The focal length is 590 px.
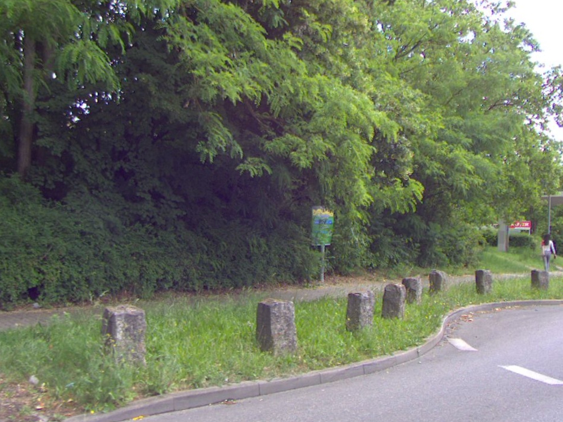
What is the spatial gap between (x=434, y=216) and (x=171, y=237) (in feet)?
48.9

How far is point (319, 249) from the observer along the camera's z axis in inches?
622

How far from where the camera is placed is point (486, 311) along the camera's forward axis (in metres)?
12.7

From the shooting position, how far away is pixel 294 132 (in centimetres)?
983

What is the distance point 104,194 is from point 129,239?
1132 millimetres

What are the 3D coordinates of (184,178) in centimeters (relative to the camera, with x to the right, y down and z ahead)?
(-213, -67, 1276)

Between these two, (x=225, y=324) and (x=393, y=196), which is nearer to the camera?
(x=225, y=324)

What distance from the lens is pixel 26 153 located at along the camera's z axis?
11.0m

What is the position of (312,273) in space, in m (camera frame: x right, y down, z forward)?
(0.78, 1.60, 15.79)

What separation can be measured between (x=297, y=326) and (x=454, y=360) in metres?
1.99

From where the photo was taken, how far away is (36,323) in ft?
21.2

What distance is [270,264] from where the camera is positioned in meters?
13.7

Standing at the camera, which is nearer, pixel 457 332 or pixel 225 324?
pixel 225 324

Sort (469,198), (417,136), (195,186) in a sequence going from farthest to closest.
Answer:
(469,198)
(417,136)
(195,186)

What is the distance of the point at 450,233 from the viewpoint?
24950 mm

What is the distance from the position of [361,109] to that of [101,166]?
5780 mm

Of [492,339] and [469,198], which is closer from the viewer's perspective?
[492,339]

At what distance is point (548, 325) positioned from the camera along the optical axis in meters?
11.0

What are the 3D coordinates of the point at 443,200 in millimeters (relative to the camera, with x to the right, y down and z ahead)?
(6279, -360, 24111)

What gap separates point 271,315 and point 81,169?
5.92 meters

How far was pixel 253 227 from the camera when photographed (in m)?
13.4

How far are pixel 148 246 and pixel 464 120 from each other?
13.2 m

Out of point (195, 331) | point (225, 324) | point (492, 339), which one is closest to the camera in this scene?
point (195, 331)
